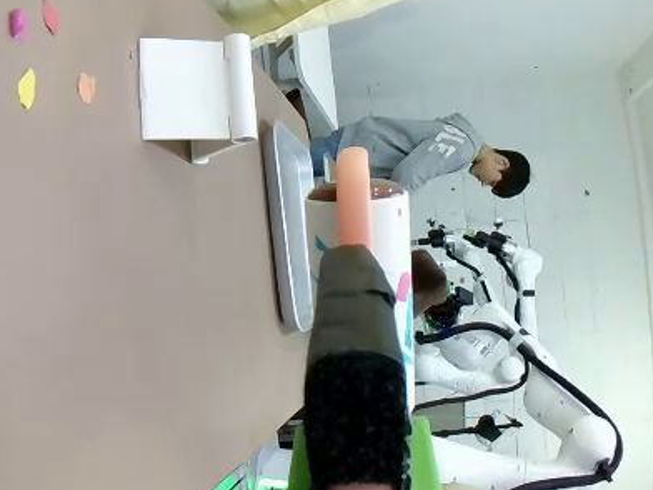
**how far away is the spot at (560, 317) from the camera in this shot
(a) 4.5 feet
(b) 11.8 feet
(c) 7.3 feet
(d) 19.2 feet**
b

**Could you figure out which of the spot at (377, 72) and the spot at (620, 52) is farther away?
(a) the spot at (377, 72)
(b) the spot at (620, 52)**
a

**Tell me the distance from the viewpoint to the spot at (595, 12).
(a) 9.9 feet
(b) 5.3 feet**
a

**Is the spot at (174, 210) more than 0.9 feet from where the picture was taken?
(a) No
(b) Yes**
b

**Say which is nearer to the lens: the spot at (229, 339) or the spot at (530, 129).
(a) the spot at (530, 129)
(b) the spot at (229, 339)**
b

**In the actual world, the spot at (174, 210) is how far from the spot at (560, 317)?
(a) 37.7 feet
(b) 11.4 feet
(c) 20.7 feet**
b

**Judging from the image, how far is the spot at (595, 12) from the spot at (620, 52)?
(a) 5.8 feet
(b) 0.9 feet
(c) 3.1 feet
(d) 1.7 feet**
d

